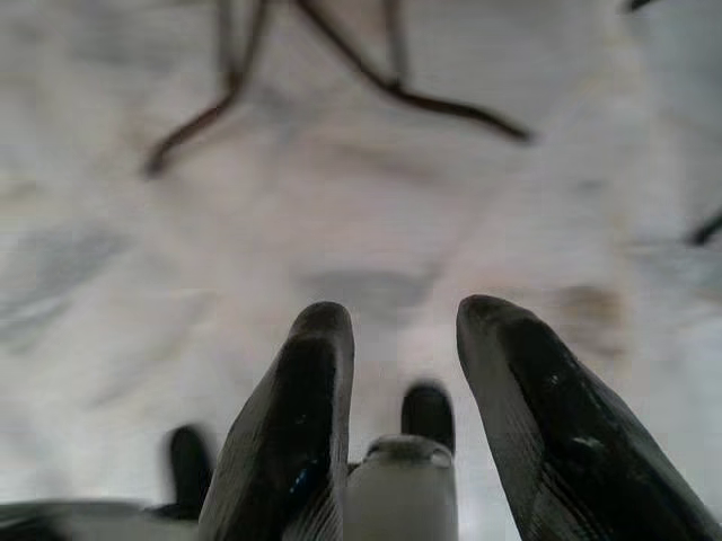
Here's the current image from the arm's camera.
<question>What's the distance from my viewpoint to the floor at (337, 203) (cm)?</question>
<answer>77.9 centimeters, roughly.</answer>
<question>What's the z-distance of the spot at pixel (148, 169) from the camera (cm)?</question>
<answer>Estimated at 80.2 centimeters.</answer>
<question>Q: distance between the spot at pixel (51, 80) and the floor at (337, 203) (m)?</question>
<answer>I'd say 0.609 meters.</answer>
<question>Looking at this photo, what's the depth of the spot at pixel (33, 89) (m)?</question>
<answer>The spot at pixel (33, 89) sits about 0.861 meters away.</answer>
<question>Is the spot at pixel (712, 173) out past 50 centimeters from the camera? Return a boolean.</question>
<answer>true</answer>
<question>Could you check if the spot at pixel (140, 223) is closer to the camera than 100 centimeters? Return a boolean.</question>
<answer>true</answer>
